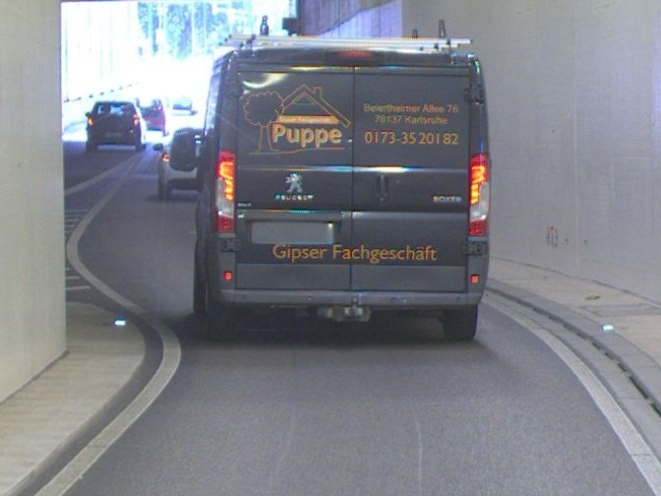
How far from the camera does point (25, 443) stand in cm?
1724

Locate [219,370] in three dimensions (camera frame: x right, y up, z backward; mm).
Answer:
(-737, -810, -22497)

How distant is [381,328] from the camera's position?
77.6 ft

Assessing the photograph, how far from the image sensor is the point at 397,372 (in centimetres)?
2249

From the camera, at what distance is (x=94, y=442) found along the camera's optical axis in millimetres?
17523

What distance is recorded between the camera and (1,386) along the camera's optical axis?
18439mm

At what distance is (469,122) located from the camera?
77.9 feet

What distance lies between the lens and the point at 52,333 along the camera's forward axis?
21079mm

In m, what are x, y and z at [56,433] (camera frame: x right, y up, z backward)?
(-1.45, -0.97, -17.84)

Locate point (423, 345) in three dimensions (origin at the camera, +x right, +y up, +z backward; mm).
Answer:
(683, -713, -24711)

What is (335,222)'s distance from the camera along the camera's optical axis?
23708 mm

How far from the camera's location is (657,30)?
30228 mm
